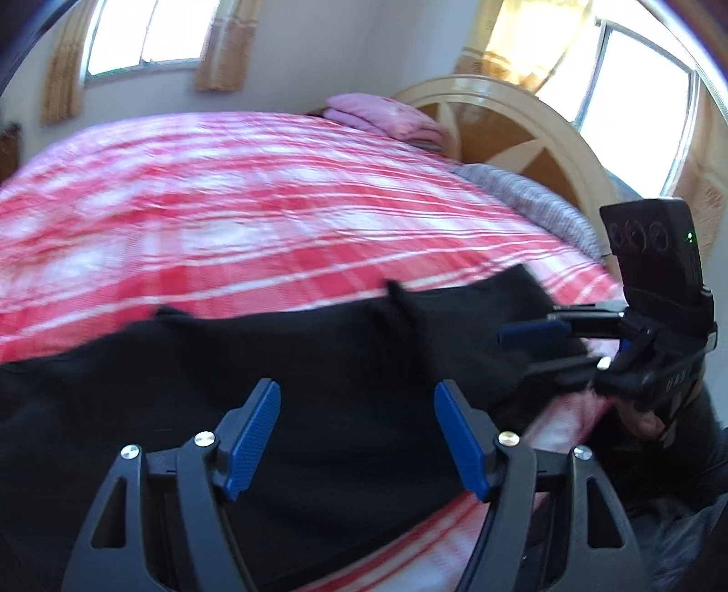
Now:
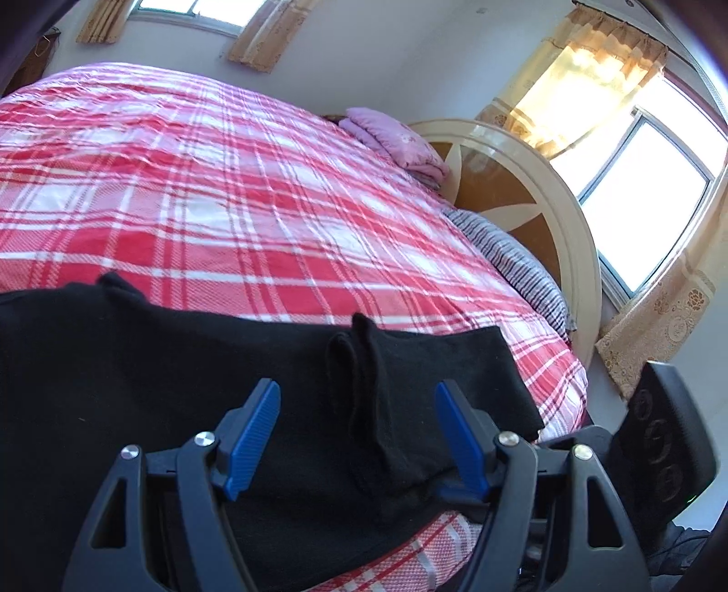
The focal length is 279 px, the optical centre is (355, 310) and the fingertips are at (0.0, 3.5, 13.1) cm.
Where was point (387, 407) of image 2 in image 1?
[430, 356]
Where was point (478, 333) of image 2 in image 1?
[505, 274]
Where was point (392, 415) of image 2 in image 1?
[437, 362]
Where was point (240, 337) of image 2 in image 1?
[287, 326]
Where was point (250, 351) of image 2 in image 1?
[299, 336]
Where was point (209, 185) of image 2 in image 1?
[222, 209]
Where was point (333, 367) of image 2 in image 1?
[376, 333]
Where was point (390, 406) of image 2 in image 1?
[433, 355]
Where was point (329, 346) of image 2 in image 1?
[370, 316]
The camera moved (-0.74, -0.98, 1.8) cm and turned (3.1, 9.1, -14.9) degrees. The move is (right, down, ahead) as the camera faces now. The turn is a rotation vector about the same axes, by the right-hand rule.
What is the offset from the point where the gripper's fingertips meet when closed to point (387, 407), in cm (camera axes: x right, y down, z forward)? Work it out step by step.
Same point in image 1: (430, 356)
Lens distortion: too large to triangulate
Depth by eye ~ 16.1 cm
Right of the camera ~ 1.9 cm
Down from the camera ~ 5.9 cm
From the fingertips = (right, down, depth) - fingertips = (1.9, 5.9, 16.1) - (0.0, 3.5, 13.1) = (1.9, 2.4, 3.0) cm
Between the fingers? no
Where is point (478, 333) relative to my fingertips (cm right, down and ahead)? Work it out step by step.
Same point in image 1: (505, 274)
Lens distortion: too large to triangulate
Depth by eye ~ 26.6 cm
Right of the camera ~ 12.6 cm
Down from the camera ~ 2.3 cm
From the fingertips = (right, down, depth) - fingertips = (12.6, 2.3, 26.6) - (0.0, 3.5, 13.1) = (12.6, -1.2, 13.5) cm
Between the fingers? no
